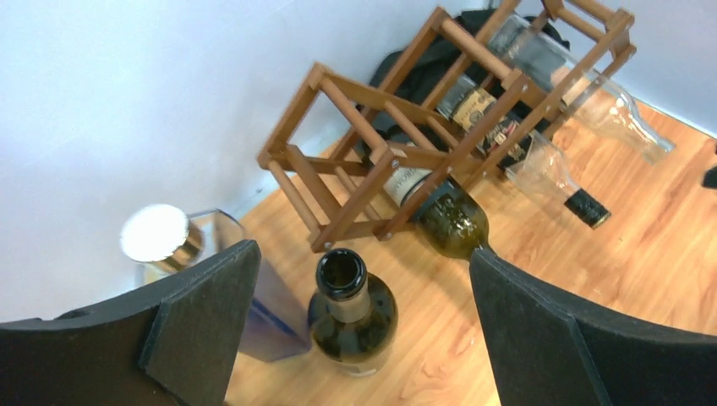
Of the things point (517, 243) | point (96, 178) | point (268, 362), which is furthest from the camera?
point (517, 243)

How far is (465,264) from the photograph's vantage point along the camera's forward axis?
0.50 meters

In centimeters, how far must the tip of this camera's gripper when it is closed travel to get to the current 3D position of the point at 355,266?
5.4

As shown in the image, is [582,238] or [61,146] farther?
[582,238]

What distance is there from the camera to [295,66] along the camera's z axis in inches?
18.88

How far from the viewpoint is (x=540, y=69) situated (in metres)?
0.46

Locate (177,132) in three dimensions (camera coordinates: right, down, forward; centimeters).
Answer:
(-21.0, -8.3, 40.7)

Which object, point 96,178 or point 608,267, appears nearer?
point 96,178

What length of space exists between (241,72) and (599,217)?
1.491 feet

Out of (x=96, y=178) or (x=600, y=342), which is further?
(x=96, y=178)

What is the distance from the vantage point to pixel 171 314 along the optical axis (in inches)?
3.34

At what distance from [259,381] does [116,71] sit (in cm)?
36.2

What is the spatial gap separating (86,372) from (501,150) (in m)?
0.45

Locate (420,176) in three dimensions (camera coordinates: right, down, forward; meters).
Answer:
(0.062, -0.034, 0.408)

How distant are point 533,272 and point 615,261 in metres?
0.12

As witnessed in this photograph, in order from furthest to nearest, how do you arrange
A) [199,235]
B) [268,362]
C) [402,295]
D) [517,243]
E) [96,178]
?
1. [517,243]
2. [402,295]
3. [268,362]
4. [96,178]
5. [199,235]

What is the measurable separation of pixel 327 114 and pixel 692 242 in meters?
0.56

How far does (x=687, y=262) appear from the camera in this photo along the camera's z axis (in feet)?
1.61

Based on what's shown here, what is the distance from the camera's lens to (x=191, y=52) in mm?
363

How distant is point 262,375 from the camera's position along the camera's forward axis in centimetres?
43.9

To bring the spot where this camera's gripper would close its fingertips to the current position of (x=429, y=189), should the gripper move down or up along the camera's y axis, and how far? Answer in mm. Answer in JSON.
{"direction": "up", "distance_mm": 37}

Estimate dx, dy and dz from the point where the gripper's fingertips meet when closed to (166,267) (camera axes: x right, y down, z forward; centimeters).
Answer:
(-10.4, 1.4, 4.2)

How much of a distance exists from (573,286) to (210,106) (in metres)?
0.51

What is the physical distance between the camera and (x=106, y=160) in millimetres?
364

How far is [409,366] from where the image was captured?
0.44 metres

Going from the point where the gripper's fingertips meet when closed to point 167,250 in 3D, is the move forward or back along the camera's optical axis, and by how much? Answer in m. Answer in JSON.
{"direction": "forward", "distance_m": 0.037}

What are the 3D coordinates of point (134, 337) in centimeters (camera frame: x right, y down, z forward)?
(-4.6, 2.6, 7.2)
